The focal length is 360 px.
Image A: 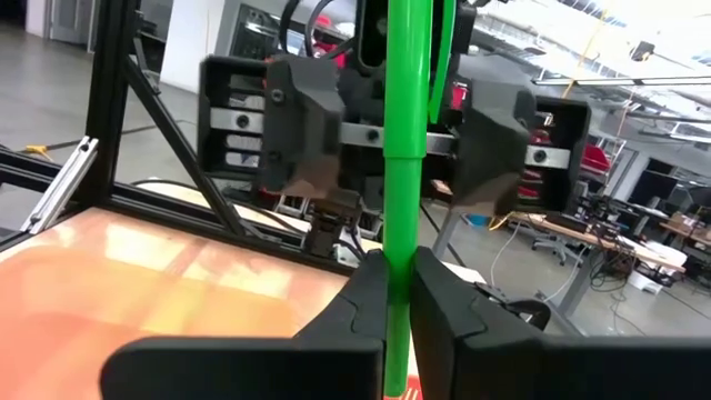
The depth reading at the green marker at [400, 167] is 9 cm.
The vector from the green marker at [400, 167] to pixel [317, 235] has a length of 51 cm.
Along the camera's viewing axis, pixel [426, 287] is 8 cm out.
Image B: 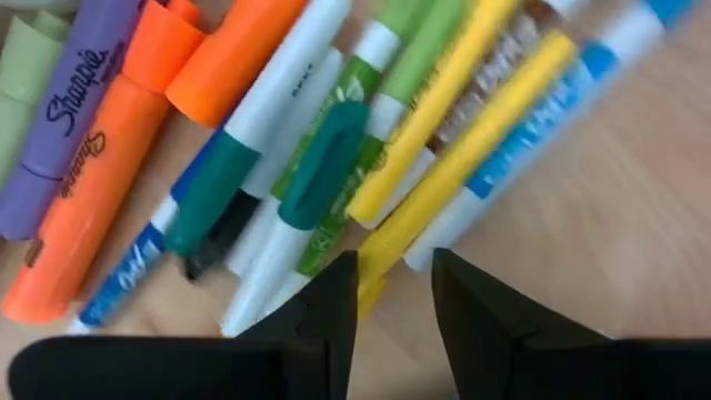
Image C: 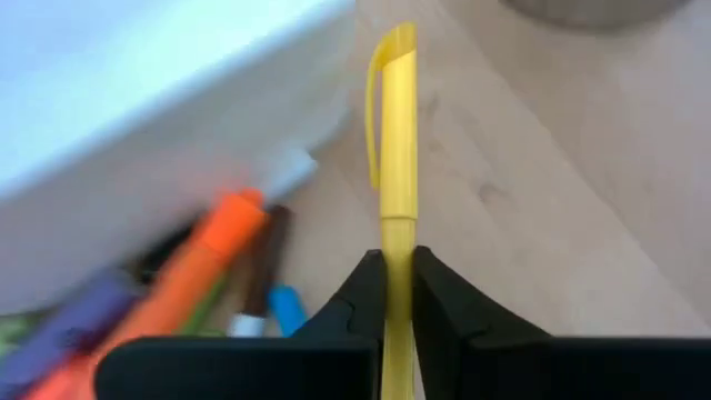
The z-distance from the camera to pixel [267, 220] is 16 cm.
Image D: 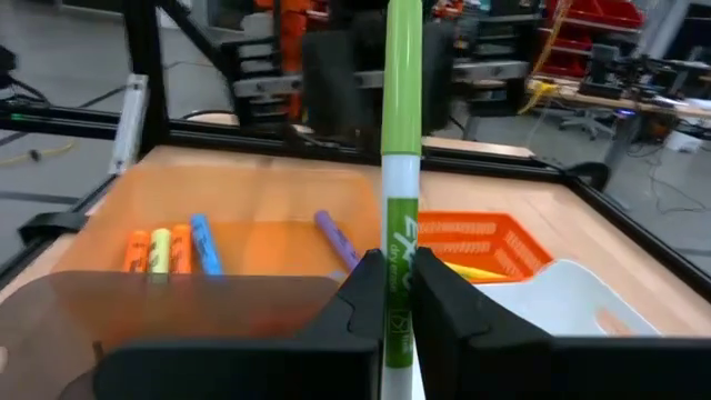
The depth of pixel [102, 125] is 55 cm.
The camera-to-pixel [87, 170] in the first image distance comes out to 52 cm.
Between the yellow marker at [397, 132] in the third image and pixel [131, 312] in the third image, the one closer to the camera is the yellow marker at [397, 132] in the third image.
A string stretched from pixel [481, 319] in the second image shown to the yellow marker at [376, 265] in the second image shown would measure 4 cm.
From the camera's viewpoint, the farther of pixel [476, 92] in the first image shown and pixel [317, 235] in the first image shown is pixel [317, 235] in the first image shown.
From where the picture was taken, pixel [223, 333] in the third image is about 15 cm away.
